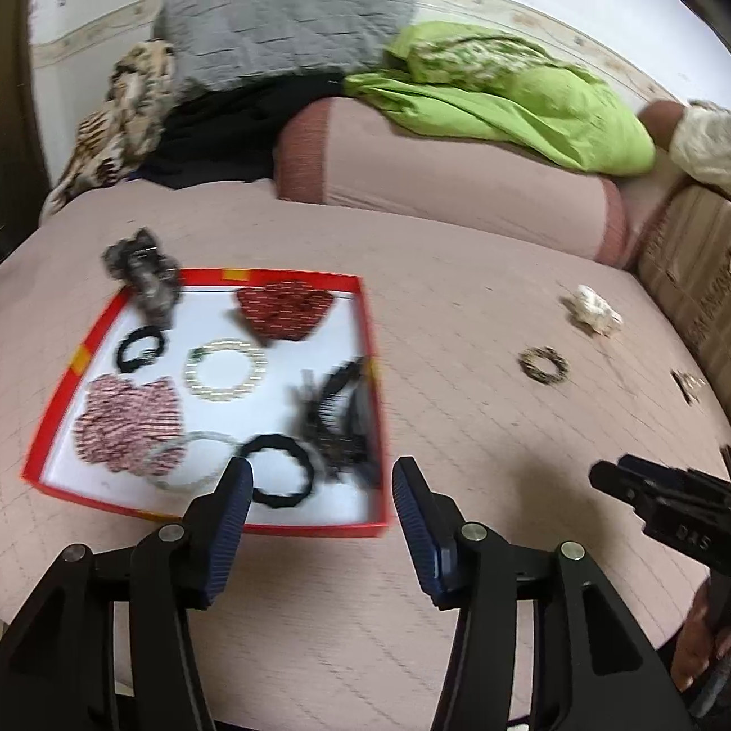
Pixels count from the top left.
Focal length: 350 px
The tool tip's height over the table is 10.7cm.
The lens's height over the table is 22.8cm.
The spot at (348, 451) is 3.8cm above the table.
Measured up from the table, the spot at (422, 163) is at 9.4cm.
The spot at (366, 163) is 7.6cm above the table.
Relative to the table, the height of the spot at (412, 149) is 11.7cm.
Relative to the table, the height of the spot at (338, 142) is 10.9cm.
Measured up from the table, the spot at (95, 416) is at 4.0cm.
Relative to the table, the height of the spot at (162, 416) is 2.6cm.
